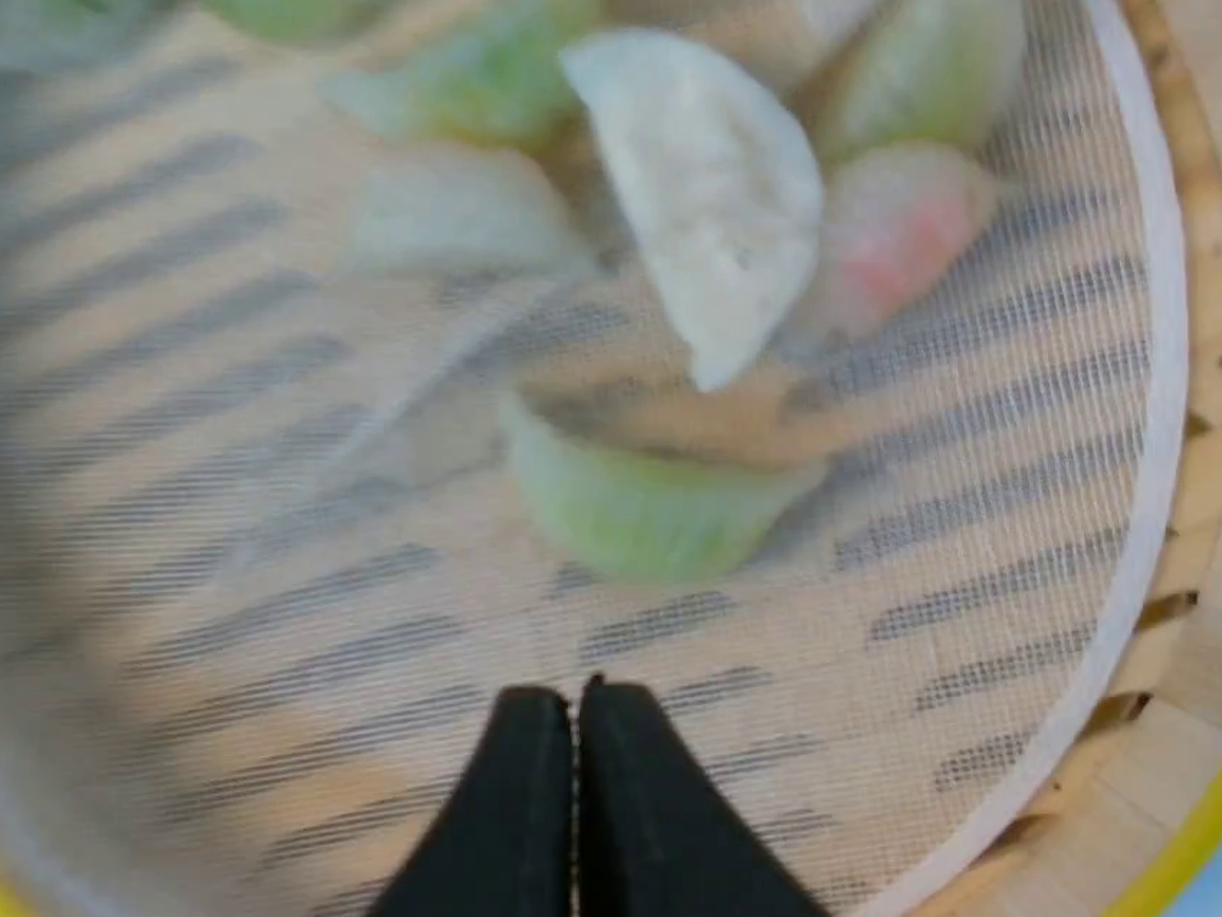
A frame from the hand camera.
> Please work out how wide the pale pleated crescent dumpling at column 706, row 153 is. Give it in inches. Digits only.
1.3
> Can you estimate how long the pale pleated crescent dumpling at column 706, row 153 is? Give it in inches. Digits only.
2.1
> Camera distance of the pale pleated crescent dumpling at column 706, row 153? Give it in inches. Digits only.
8.6
